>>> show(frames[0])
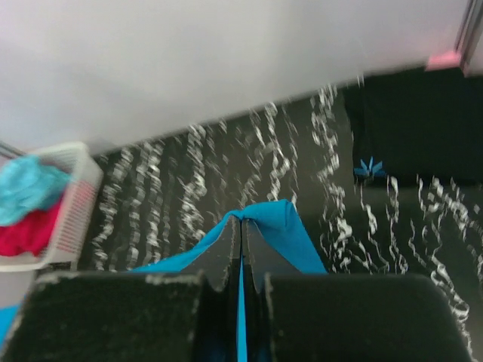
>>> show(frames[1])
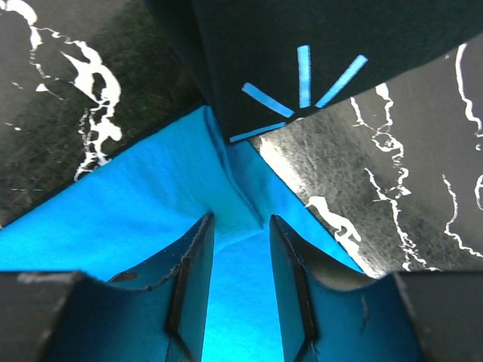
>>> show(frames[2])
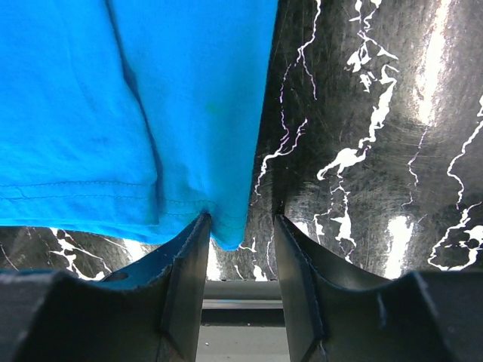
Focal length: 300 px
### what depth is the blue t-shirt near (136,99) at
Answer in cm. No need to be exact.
12 cm.

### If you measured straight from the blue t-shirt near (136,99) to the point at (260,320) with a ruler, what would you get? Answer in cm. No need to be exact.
16 cm.

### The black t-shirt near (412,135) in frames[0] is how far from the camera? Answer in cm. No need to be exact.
54 cm.

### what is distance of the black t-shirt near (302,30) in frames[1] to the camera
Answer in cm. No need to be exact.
8 cm.

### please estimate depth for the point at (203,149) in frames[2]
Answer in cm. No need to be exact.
13 cm.

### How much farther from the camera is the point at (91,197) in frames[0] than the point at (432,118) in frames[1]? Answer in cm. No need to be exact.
69 cm.

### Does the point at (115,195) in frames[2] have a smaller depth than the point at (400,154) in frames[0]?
Yes.

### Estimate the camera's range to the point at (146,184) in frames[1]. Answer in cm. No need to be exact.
14 cm.

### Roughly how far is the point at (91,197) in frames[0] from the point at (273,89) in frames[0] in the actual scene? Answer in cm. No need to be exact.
59 cm.

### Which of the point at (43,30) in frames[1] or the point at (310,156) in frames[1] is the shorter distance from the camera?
The point at (43,30) in frames[1].

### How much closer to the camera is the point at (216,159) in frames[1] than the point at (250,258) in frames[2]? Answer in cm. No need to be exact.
2 cm.

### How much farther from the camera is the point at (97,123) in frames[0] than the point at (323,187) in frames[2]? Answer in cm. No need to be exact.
65 cm.

